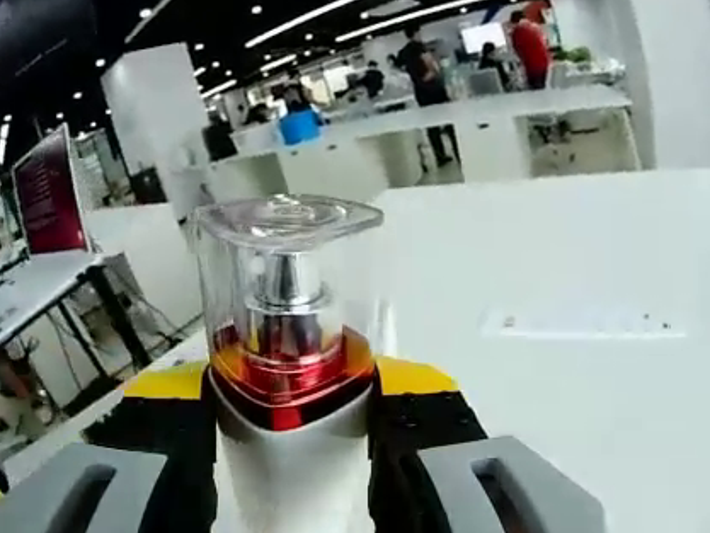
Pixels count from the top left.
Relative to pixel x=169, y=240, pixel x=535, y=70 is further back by 0.74 meters.
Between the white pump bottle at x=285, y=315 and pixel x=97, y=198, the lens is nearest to the white pump bottle at x=285, y=315.
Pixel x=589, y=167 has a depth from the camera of 2.62 meters.
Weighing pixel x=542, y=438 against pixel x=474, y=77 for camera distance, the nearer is pixel x=542, y=438.
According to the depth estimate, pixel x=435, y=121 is 2.23 meters from the camera.
